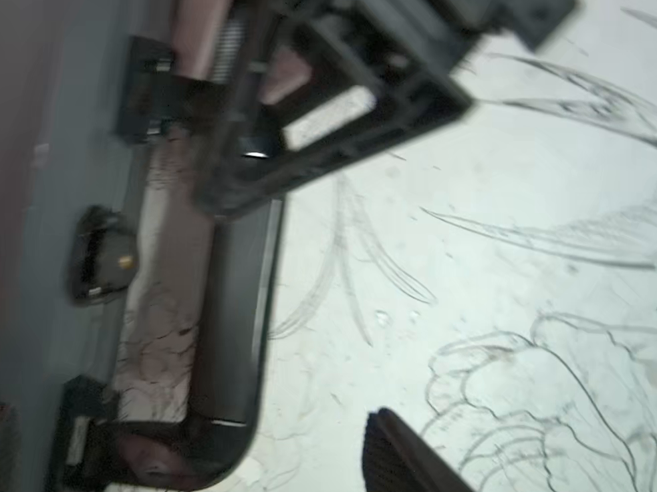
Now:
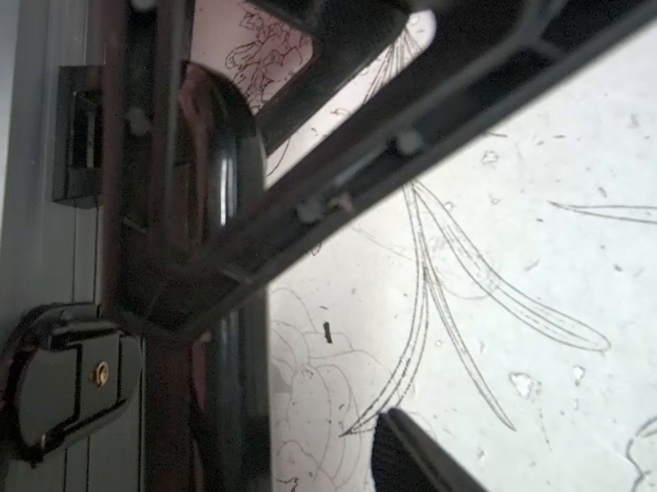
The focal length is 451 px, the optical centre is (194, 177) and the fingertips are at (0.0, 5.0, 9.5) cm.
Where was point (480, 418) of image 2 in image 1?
[352, 336]
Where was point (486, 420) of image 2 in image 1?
[355, 338]
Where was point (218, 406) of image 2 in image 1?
[225, 290]
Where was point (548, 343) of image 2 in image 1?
[401, 295]
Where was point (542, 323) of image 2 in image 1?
[400, 282]
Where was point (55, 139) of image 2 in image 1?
[119, 87]
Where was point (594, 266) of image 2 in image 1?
[436, 252]
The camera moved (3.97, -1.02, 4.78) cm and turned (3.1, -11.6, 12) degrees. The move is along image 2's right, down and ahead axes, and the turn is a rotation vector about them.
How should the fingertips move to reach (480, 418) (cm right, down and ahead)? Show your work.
Same point in image 1: (352, 336)
Lens distortion: small
Corrected for the turn = (352, 336) rotated by (-3.1, 11.6, -12) degrees = (506, 331)
Parallax in y = 331 - 418 = -87 px
Pixels from centre = 331 - 177 = 154 px
Depth = (focal length * move down - pixels from centre * move ahead) / parallax = (451 * (-1.02) - 154 * 4.78) / (-87) = (-460.02 - 736.12) / (-87) = -1196.14 / (-87) = 13.7 cm
Right of the camera ~ 8.7 cm
Down from the camera ~ 6.8 cm
From the fingertips = (right, down, depth) - fingertips = (8.7, 6.8, 13.7) - (0.0, 5.0, 9.5) = (8.7, 1.8, 4.2) cm
Would closing now pinch that exact spot? no
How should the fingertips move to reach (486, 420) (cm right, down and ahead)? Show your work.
Same point in image 1: (355, 338)
Lens distortion: small
Corrected for the turn = (355, 338) rotated by (-3.1, 11.6, -12) degrees = (510, 333)
Parallax in y = 333 - 420 = -87 px
Pixels from centre = 333 - 177 = 156 px
Depth = (focal length * move down - pixels from centre * move ahead) / parallax = (451 * (-1.02) - 156 * 4.78) / (-87) = (-460.02 - 745.68) / (-87) = -1205.7 / (-87) = 13.9 cm
Right of the camera ~ 9.1 cm
Down from the camera ~ 7.0 cm
From the fingertips = (right, down, depth) - fingertips = (9.1, 7.0, 13.9) - (0.0, 5.0, 9.5) = (9.1, 2.0, 4.4) cm
Would closing now pinch that exact spot? no
